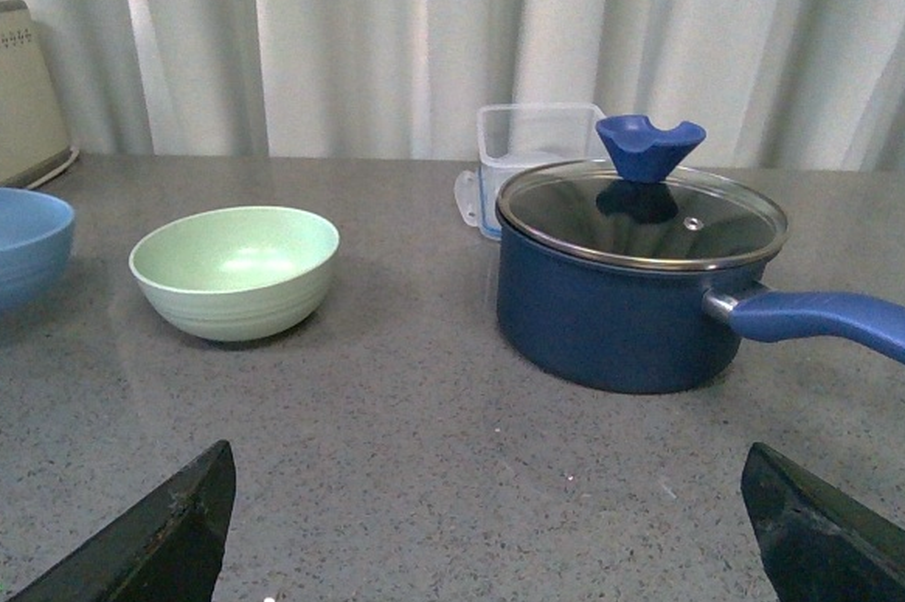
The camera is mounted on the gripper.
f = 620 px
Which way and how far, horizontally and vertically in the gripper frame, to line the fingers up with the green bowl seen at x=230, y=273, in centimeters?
Left: 15.5 centimeters, down: 13.1 centimeters.
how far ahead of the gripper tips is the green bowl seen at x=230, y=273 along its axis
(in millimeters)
Around 339 millimeters.
